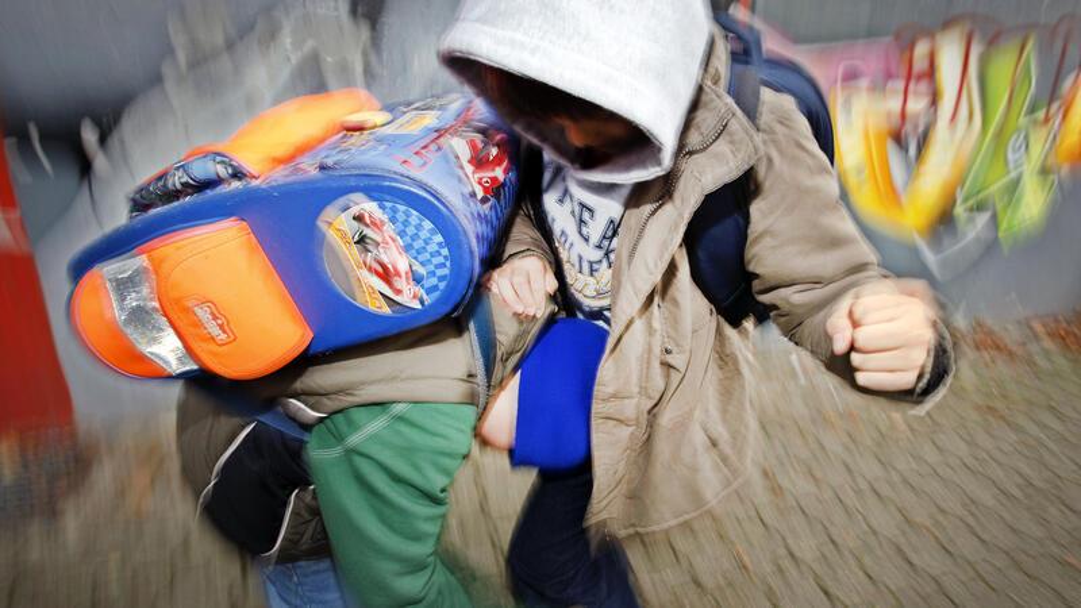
> Taking 40 cm as the threshold, is the blue school backpack located at <735, 197> beyond it from the camera?
Options: Yes | No
Yes
> Depth reading at the spot at pixel <338, 469>?
Options: 92 cm | 24 cm | 12 cm | 47 cm
92 cm
> Depth of the orange backpack pocket located at <226, 300> from the viewer?
Options: 109 cm | 77 cm | 54 cm | 38 cm
77 cm
> The orange backpack pocket located at <226, 300> to the jacket zipper located at <674, 179>, how far?
Options: 50 cm | 28 cm
50 cm
> what's the real distance the beige jacket sleeve located at <807, 239> to the khaki jacket located at <681, 333>
Options: 19 cm | 9 cm
19 cm
> If I'm looking through this camera, how far away is the jacket zipper located at <674, 179>?
Options: 140 cm | 62 cm | 93 cm
93 cm
